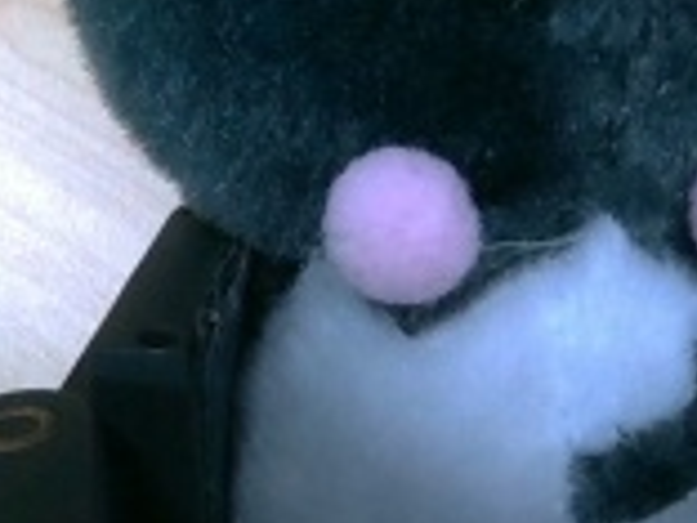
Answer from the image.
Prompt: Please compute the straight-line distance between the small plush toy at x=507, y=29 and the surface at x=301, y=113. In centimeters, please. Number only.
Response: 1.4

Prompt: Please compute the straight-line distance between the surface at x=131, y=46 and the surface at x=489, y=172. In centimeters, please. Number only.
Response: 2.6

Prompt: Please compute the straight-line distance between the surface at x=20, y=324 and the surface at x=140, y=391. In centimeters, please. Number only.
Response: 15.4

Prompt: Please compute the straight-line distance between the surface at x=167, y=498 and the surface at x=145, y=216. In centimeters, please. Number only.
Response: 14.2

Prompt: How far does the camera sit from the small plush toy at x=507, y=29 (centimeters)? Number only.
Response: 5.8

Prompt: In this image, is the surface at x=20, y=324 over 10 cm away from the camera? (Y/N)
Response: Y

